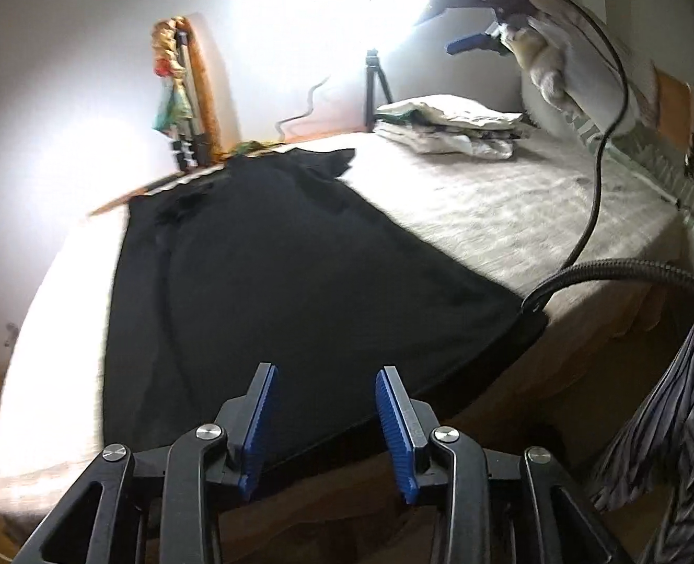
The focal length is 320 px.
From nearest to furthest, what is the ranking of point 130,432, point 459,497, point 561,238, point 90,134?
point 459,497 < point 130,432 < point 561,238 < point 90,134

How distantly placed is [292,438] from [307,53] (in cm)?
69.4

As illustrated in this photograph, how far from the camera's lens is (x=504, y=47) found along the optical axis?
268 millimetres

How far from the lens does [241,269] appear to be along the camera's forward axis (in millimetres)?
284

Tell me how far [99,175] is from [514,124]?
2.750 ft

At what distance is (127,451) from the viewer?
0.060m

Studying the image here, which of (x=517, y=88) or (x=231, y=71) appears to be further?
(x=517, y=88)

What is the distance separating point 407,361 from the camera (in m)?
0.196

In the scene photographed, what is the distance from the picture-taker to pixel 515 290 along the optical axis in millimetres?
245

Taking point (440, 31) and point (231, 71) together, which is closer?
point (231, 71)

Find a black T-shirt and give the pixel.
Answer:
[277, 291]

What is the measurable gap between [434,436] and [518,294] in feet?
0.637

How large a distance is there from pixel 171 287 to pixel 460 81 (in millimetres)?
884

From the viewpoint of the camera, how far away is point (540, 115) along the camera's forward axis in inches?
29.18

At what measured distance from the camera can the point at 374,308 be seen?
0.237 m

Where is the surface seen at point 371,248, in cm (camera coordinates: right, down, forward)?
(2.3, -3.1, 29.2)

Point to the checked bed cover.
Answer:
(503, 208)

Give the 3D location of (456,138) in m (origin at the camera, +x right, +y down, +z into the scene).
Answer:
(0.184, -0.236, 0.471)

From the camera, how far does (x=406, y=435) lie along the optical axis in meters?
0.077
